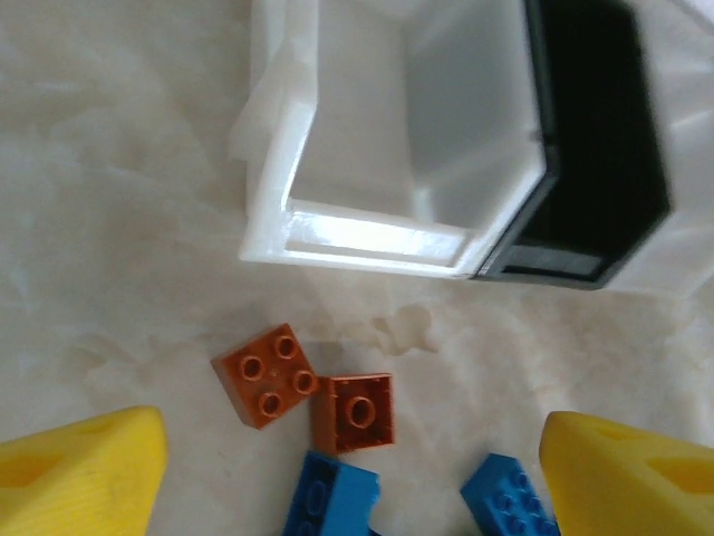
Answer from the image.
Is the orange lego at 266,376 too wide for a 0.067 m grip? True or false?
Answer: False.
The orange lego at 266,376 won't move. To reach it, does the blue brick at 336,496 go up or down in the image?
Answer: up
